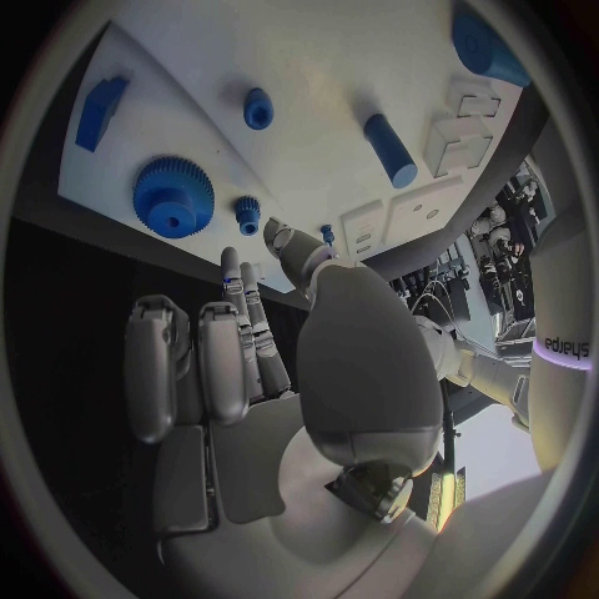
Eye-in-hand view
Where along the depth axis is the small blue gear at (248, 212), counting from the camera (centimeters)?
About 12.3cm.

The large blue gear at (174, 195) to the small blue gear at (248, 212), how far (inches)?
About 2.2in.

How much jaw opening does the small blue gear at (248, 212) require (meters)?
About 0.019m.

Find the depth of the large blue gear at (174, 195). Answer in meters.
About 0.083m.

